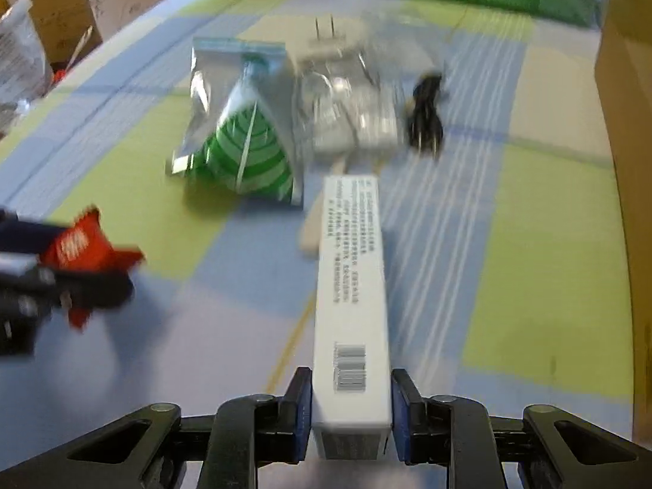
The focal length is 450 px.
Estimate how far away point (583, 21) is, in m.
0.379
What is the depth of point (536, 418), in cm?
8.3
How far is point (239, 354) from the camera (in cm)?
19.5
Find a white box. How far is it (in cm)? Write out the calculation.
Position in the image: (350, 350)
Endpoints: (315, 317), (386, 317)
Size in pixels = 386 − 315 = 71 px
Physical size ≈ 2.2 cm
Distance = focal length × physical size ÷ size in pixels = 450 × 2.2 ÷ 71 = 13.9 cm
